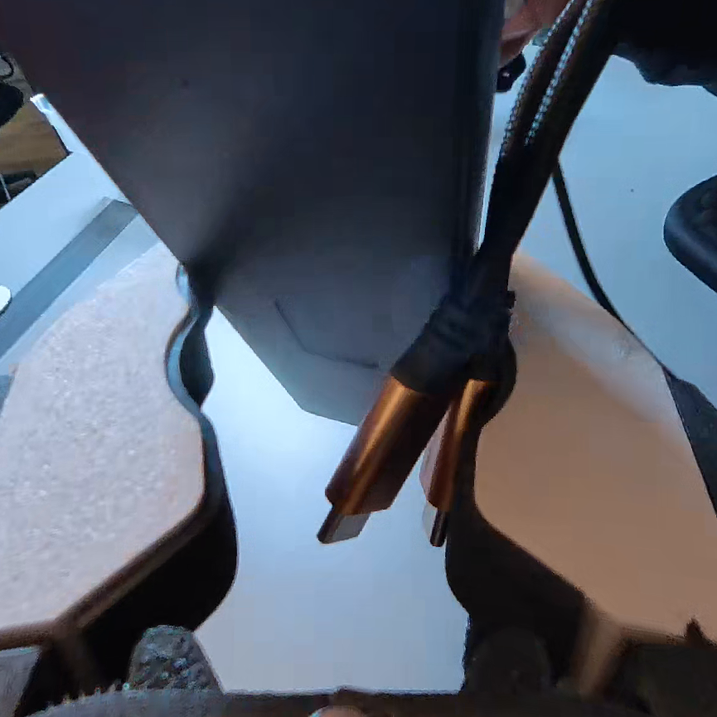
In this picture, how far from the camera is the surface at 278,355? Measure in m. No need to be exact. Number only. 0.14
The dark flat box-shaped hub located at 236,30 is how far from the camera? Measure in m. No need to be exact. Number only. 0.06
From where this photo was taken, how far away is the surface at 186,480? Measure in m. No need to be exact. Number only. 0.08
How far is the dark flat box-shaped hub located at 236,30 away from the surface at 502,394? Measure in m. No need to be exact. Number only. 0.06
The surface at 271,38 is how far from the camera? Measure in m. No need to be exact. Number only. 0.06
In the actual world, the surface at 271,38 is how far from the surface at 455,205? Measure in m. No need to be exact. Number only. 0.03
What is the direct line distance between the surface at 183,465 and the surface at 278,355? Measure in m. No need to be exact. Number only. 0.06
